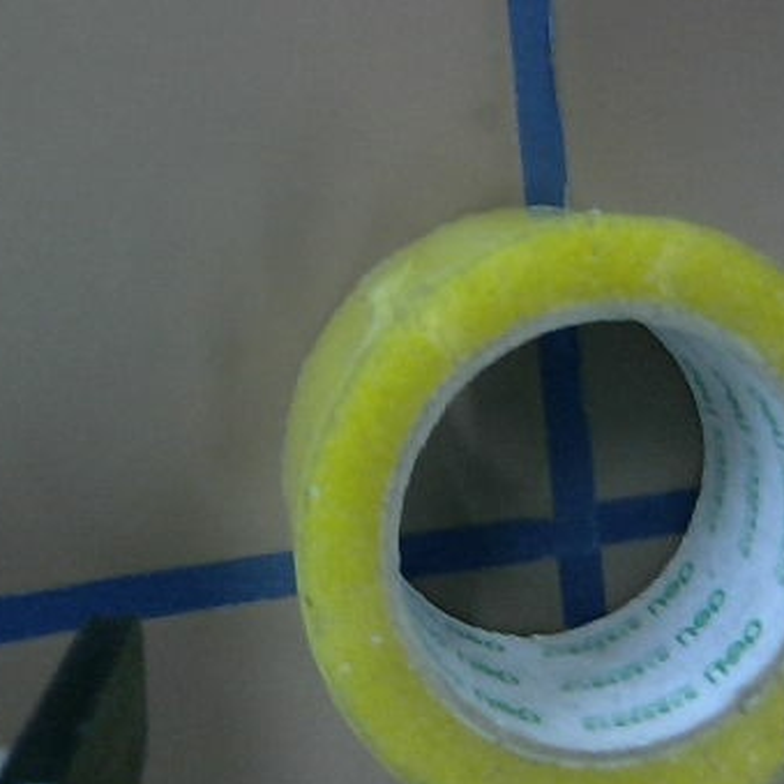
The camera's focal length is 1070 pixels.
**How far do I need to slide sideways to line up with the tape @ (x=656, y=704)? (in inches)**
It's 1.6 in to the right.

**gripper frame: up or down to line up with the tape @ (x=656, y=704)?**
Move down.

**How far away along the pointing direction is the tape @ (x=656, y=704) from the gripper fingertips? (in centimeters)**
Estimated 4.5 cm.

